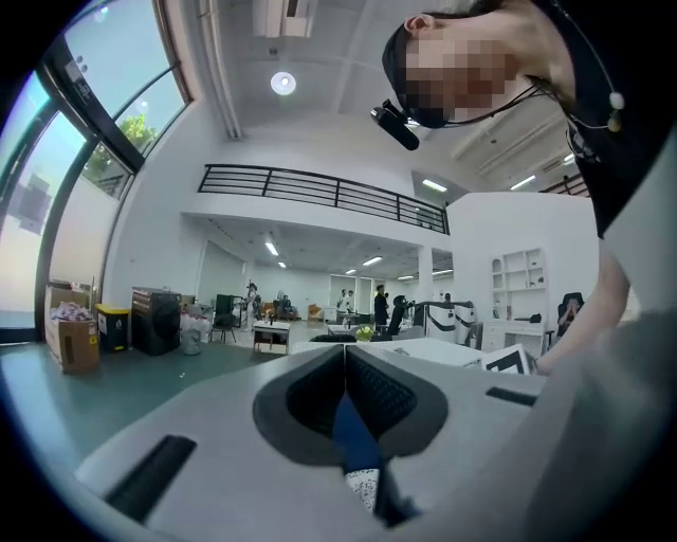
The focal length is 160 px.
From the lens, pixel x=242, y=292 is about 19.3 feet away.
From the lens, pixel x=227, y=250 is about 15.1 feet away.
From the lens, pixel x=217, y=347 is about 7.0 feet away.
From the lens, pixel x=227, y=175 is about 8.9 feet away.
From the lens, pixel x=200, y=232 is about 9.9 feet away.
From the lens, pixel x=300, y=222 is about 9.1 feet away.
